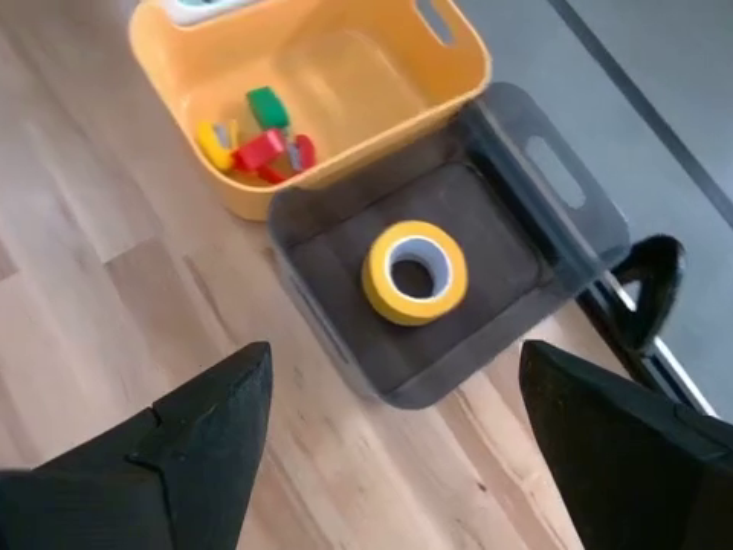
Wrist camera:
The lateral shift required before the jaws line up with the yellow roll at [416, 274] is 2.8 cm to the right.
The camera sees the yellow roll at [416, 274] at a depth of 32.9 cm.
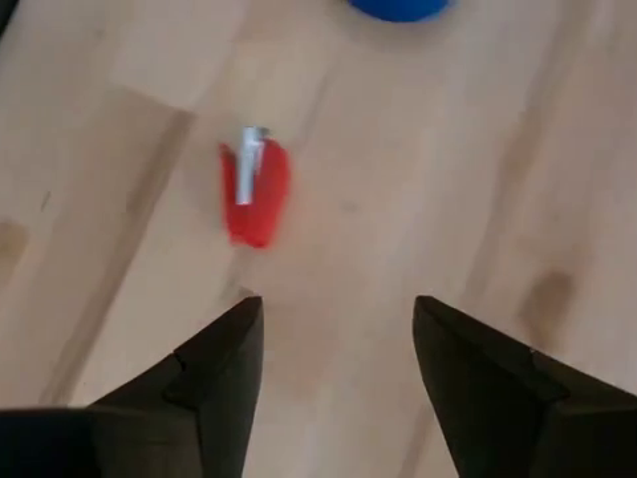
The lateral shift required before the jaws line up with the red stapler at [254, 190] is 2.9 cm to the left.
The camera sees the red stapler at [254, 190] at a depth of 16.3 cm.
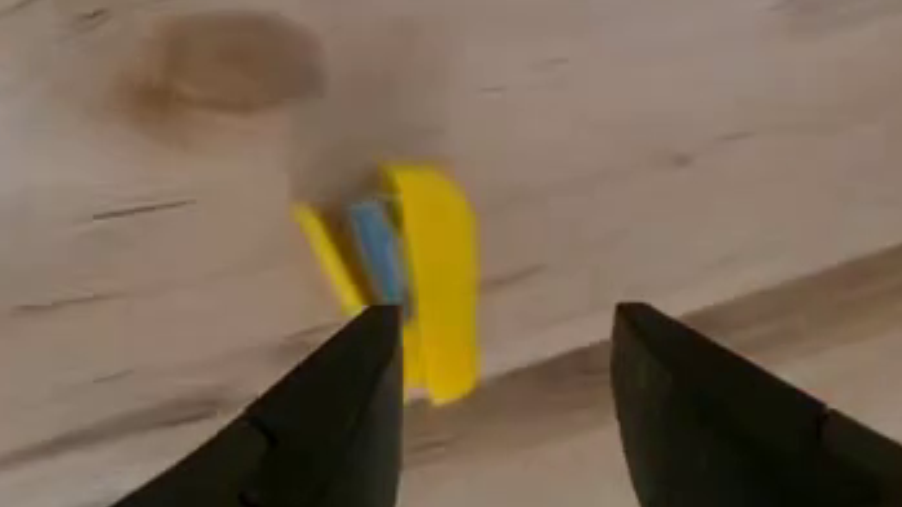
The lateral shift required before the jaws line up with the yellow stapler at [404, 275] is 1.6 cm to the left.
The camera sees the yellow stapler at [404, 275] at a depth of 13.8 cm.
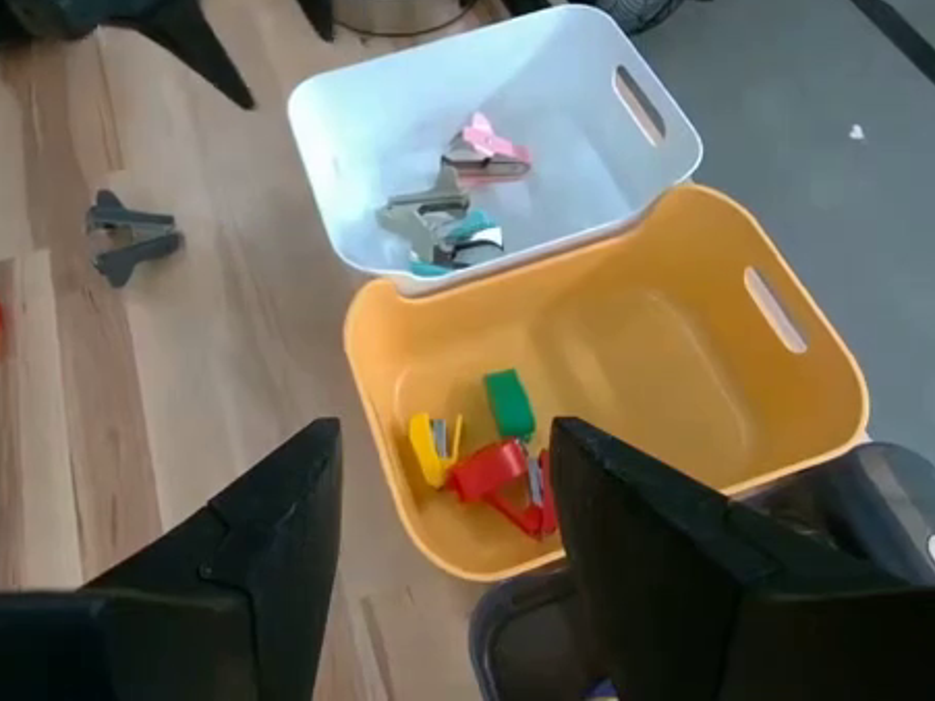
The lateral shift required before the jaws line up with the yellow bin at [795, 399] is 17.9 cm to the right.
The camera sees the yellow bin at [795, 399] at a depth of 31.4 cm.
